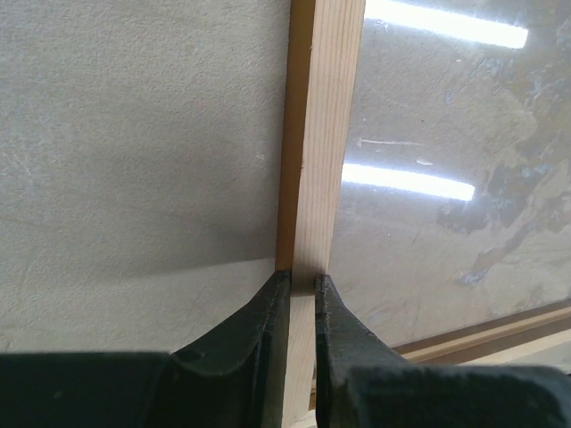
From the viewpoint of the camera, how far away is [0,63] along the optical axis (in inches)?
4.09

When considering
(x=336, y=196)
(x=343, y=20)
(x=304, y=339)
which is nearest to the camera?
(x=343, y=20)

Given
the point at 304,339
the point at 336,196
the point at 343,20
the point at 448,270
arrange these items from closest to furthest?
the point at 343,20
the point at 336,196
the point at 304,339
the point at 448,270

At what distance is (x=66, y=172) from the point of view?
12.1cm

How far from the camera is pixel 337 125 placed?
127 millimetres

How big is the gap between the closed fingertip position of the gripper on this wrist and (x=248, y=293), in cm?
3.1

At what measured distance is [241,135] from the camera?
0.429 feet

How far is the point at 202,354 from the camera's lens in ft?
0.24

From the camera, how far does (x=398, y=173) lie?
6.23 inches

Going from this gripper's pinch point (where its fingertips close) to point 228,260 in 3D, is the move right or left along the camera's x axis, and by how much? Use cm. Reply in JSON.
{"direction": "left", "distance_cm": 2.9}

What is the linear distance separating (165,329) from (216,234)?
0.05m

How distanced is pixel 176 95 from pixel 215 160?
0.078 ft

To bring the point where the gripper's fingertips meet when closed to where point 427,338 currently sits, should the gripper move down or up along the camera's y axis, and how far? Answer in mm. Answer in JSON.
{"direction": "down", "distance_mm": 52}

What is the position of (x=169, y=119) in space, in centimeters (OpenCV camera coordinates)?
(-3.5, -2.9, 12.2)

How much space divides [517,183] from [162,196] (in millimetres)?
167

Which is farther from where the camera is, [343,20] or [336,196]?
[336,196]

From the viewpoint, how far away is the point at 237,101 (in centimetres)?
12.5

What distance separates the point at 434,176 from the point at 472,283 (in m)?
0.09

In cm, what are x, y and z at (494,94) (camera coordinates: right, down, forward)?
(8.8, -5.0, 15.3)

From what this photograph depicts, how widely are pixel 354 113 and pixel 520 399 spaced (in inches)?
4.78

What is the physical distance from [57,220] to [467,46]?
0.15m

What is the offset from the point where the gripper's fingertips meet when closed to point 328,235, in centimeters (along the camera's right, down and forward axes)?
(0.9, -1.7, -0.6)

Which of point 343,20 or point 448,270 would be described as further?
point 448,270

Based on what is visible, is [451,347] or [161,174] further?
[451,347]

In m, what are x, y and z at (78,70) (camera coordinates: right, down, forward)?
(-0.056, -0.039, 0.109)

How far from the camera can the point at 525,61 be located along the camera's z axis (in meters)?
0.15

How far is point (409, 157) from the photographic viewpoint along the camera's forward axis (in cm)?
15.6
